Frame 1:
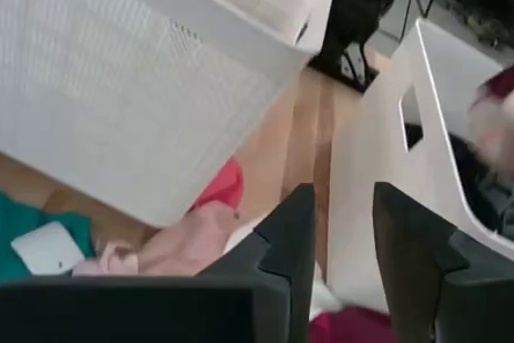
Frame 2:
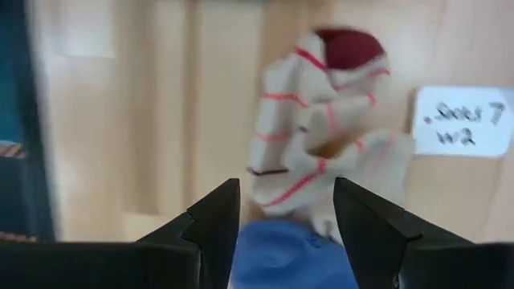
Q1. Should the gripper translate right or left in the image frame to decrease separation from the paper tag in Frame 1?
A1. Left

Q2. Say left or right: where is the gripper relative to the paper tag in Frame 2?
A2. Left

